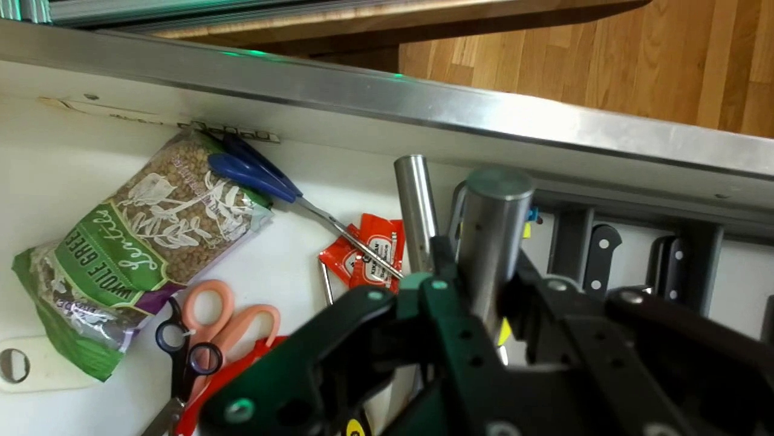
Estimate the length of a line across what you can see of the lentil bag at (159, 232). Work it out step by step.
True size ≈ 19.4 cm
Opposite edges: (46, 330), (222, 178)
Size in the image = sqrt((222 - 46)^2 + (330 - 178)^2) = 233 px
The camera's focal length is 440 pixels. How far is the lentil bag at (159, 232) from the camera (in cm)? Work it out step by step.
Distance from the camera = focal length * true size / size in the image = 440 * 19.4 / 233 = 36.6 cm
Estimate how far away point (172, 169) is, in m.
0.343
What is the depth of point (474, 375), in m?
0.084
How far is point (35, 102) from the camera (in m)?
0.385
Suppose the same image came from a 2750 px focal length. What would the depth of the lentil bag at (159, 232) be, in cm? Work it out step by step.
Distance from the camera = focal length * true size / size in the image = 2750 * 19.4 / 233 = 229.0 cm
